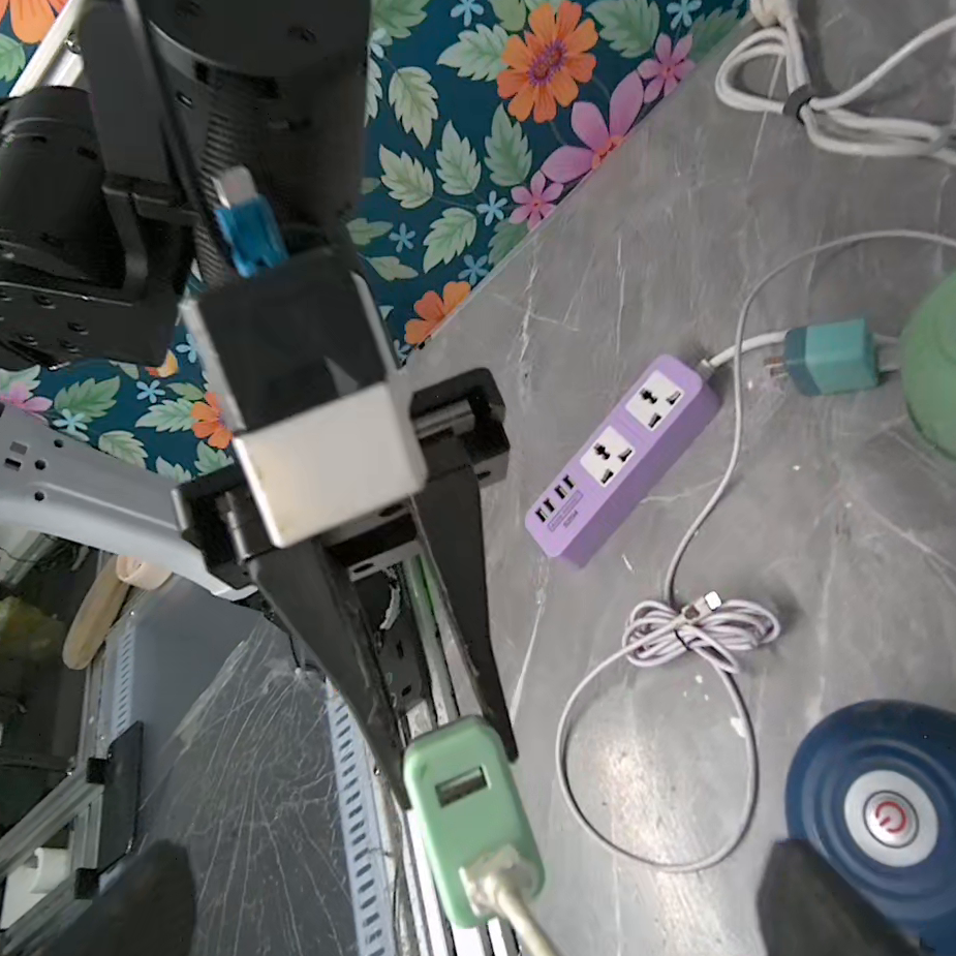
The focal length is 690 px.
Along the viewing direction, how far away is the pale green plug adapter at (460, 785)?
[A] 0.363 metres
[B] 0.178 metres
B
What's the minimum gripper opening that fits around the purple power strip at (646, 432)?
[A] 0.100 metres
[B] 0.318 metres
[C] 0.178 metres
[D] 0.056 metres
D
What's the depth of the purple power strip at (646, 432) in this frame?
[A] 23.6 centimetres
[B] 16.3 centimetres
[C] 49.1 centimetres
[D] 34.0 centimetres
C
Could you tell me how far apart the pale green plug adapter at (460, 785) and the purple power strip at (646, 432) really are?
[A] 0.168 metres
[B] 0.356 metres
B
